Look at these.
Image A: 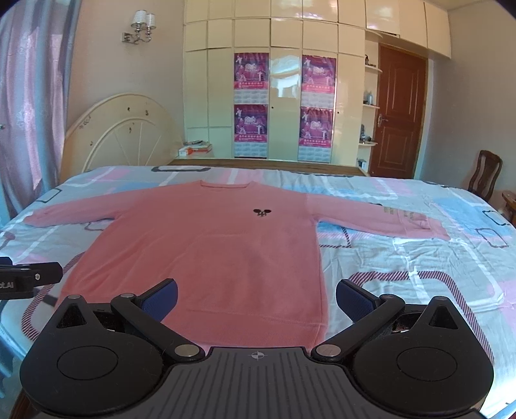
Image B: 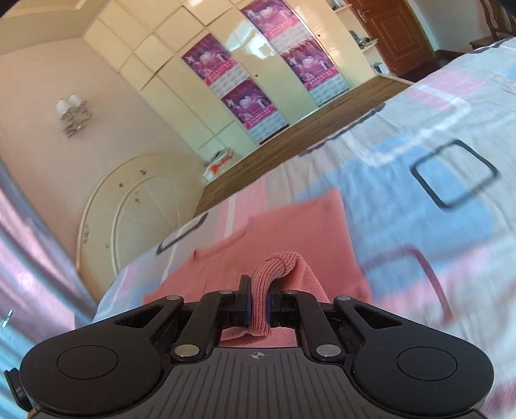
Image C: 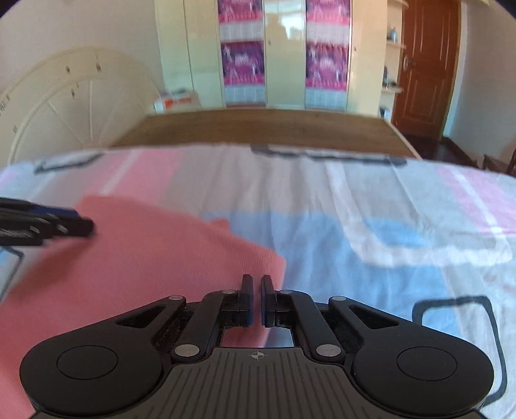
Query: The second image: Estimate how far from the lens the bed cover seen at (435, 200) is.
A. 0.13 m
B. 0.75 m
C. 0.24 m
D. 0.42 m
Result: C. 0.24 m
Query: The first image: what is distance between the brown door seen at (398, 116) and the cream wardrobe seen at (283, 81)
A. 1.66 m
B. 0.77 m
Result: A. 1.66 m
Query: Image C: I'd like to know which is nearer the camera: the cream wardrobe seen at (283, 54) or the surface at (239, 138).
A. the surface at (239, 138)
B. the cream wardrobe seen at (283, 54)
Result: A. the surface at (239, 138)
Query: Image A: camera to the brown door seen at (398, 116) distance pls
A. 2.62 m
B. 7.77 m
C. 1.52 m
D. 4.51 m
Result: A. 2.62 m
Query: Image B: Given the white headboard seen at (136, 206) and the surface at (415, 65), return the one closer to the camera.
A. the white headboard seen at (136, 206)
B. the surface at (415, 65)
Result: A. the white headboard seen at (136, 206)
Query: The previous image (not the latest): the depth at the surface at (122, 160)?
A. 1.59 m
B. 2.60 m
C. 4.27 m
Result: A. 1.59 m
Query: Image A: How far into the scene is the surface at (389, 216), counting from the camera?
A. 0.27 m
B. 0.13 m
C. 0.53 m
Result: C. 0.53 m
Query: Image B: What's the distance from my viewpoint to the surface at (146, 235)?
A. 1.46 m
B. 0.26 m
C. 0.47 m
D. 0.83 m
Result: A. 1.46 m
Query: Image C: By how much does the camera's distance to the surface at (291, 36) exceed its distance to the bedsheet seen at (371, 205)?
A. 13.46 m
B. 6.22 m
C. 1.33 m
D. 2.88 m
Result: C. 1.33 m
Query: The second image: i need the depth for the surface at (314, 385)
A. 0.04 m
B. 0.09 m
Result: A. 0.04 m
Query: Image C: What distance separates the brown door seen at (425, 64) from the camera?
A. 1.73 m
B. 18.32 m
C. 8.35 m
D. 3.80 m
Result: A. 1.73 m
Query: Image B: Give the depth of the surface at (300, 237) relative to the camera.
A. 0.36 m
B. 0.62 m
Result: A. 0.36 m
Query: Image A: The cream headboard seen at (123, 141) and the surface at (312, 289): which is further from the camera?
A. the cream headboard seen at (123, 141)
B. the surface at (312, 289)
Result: A. the cream headboard seen at (123, 141)
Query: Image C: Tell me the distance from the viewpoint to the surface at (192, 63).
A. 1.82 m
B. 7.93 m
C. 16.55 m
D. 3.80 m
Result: A. 1.82 m
